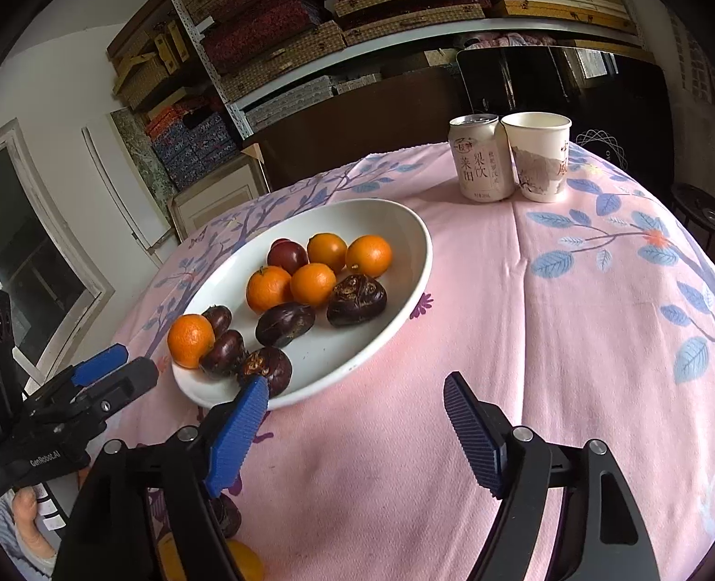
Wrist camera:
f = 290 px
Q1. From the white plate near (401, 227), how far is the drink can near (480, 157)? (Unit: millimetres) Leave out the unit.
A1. 113

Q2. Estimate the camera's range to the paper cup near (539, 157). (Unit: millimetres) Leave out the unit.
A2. 206

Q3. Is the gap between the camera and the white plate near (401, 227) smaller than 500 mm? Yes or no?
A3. yes

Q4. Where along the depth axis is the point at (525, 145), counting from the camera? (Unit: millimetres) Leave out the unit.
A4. 209

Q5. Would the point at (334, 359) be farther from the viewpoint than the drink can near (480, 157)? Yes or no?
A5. no

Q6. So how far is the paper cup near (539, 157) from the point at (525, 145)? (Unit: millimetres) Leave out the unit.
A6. 17

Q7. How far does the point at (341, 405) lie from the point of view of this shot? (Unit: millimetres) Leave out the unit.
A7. 171

